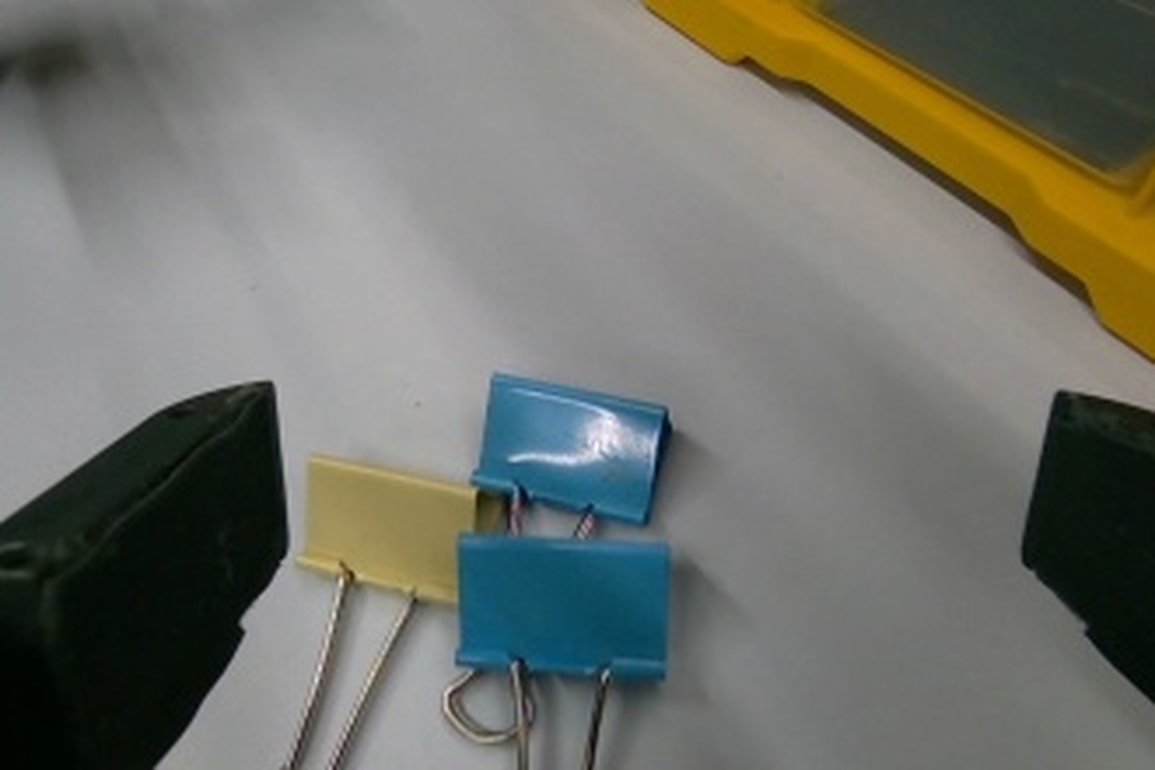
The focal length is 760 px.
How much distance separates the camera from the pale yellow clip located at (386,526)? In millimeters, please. 167 millimeters
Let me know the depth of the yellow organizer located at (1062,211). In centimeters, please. 17.8 centimeters
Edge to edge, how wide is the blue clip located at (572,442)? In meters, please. 0.027 meters
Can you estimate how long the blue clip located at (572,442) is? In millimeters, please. 41 millimeters
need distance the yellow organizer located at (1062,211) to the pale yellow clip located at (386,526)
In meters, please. 0.172 meters
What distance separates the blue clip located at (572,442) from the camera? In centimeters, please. 17.1 centimeters
